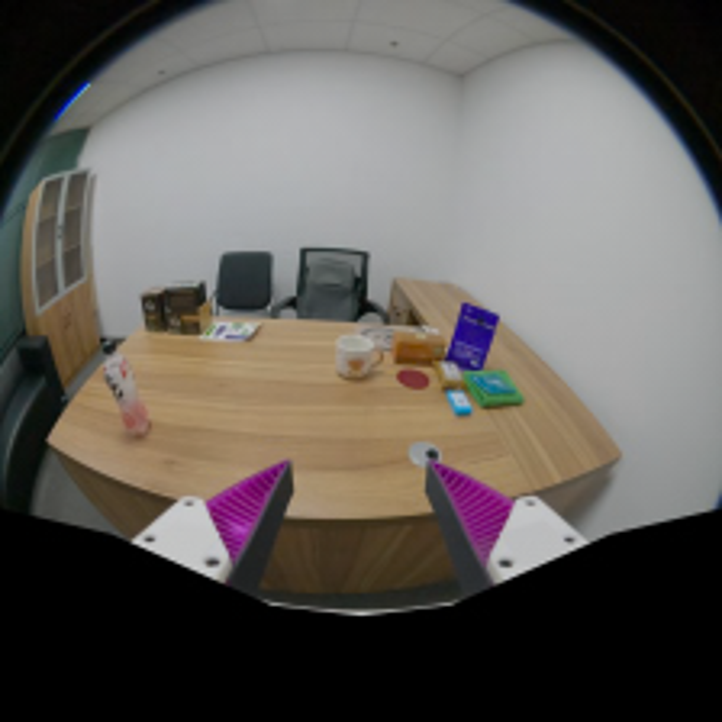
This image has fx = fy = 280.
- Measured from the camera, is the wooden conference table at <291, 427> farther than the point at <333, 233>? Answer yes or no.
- no
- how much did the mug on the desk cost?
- can't tell from the photo
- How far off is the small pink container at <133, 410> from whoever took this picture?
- 0.412 m
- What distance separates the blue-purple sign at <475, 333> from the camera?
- 0.785 m
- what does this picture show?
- it's a fisheye view of an office with a wooden desk holding a mug, a pink bottle and various small packages, with two dark chairs behind it and gripper jaws in front.
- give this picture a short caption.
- a two-jawed gripper faces a wooden desk scattered with small items in a white-walled office.
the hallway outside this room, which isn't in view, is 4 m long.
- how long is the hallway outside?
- 4 m
